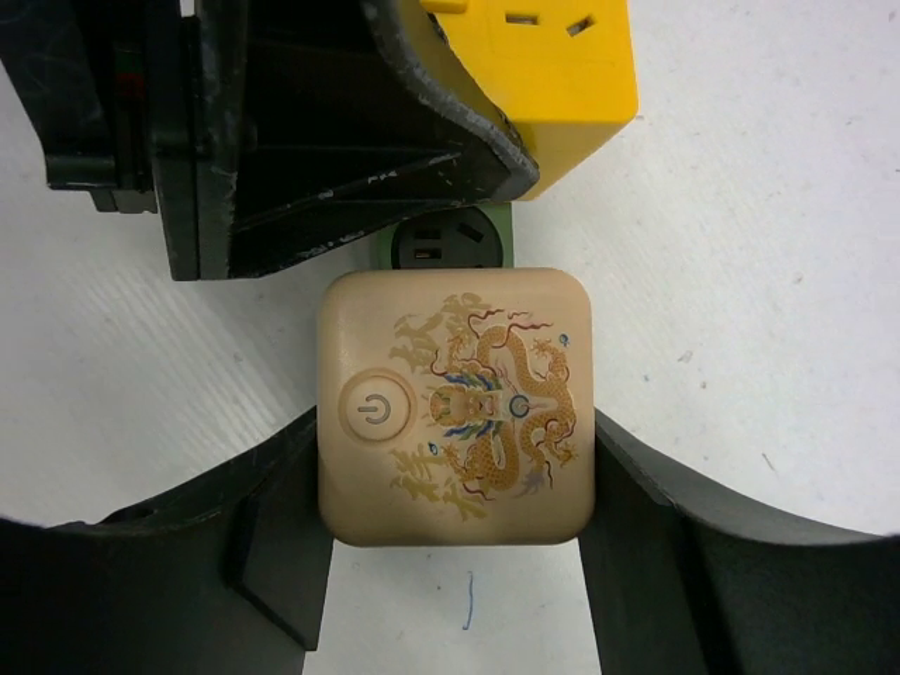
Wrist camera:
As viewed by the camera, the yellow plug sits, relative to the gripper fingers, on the right.
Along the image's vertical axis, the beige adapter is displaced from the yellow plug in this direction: down.
